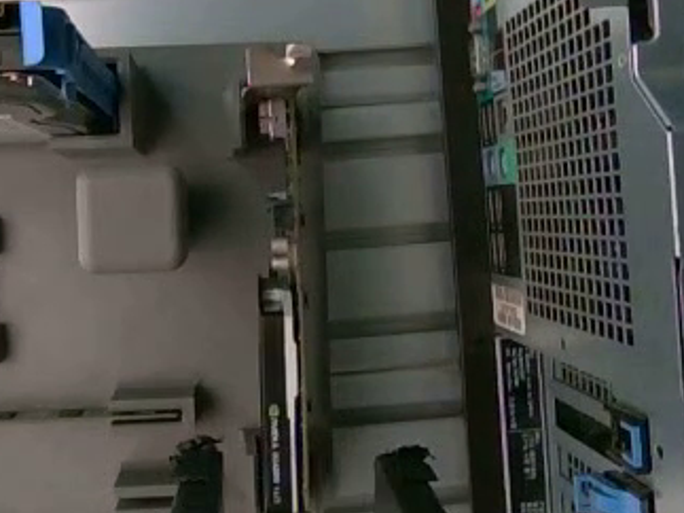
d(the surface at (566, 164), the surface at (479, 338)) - 10.9 centimetres
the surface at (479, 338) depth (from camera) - 36.7 centimetres
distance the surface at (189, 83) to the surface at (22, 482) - 18.9 centimetres
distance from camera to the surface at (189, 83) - 35.8 centimetres
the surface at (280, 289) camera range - 29.5 centimetres
